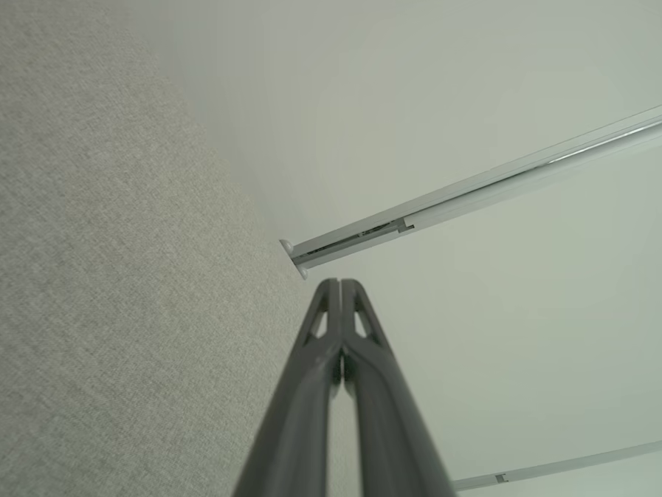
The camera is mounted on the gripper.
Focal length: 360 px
far object point [529, 218] vs point [412, 66] ... point [529, 218]
far object point [130, 416] vs point [341, 103] ... point [341, 103]
far object point [586, 329] vs point [54, 357] ... point [586, 329]
camera range to point [614, 376] (centimeters) ... 89.6
direct distance point [586, 329]–point [614, 376] (centimeters) ... 20.3
